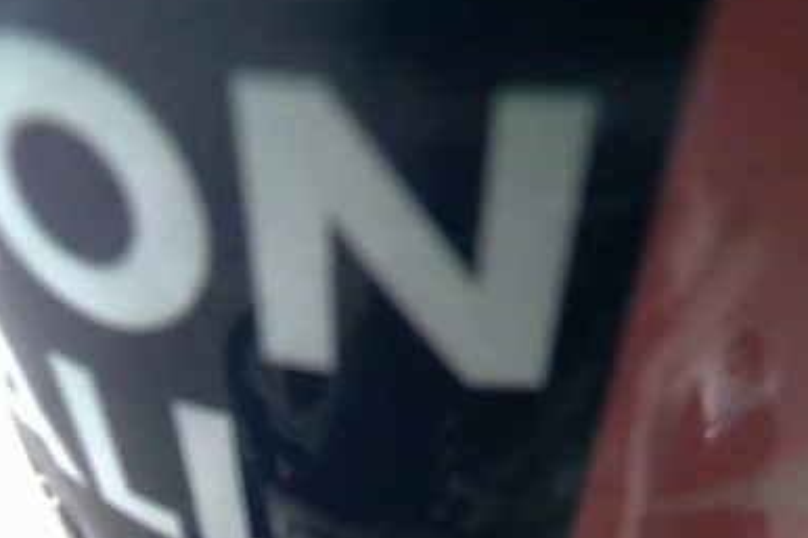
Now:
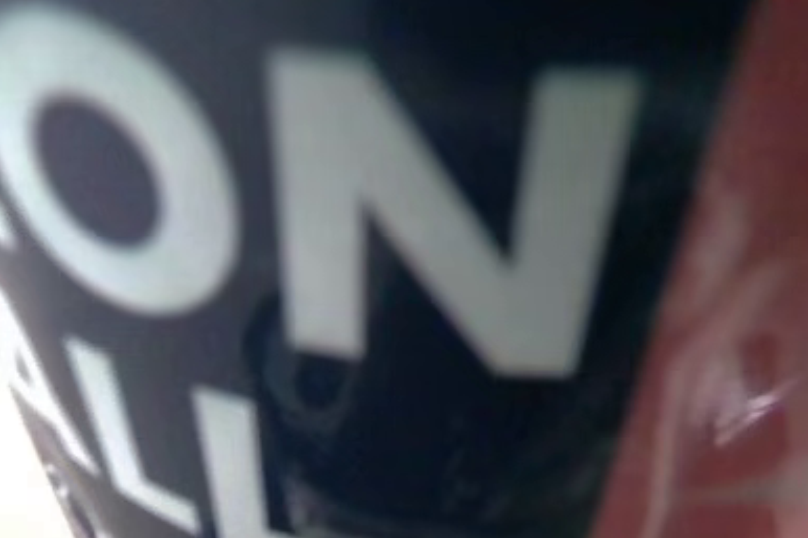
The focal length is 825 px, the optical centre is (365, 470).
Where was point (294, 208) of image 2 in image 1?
moved
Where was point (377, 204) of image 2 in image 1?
moved
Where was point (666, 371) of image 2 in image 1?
moved
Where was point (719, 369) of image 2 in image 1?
moved
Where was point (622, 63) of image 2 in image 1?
on the gripper
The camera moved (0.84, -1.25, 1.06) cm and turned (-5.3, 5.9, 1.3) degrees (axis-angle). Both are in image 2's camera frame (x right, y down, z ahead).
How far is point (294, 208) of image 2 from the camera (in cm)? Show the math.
Match in image 1: it moved, so can't triangulate
Depth ≈ 4.1 cm
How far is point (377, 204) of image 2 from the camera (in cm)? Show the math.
Match in image 1: it moved, so can't triangulate
Depth ≈ 4.0 cm
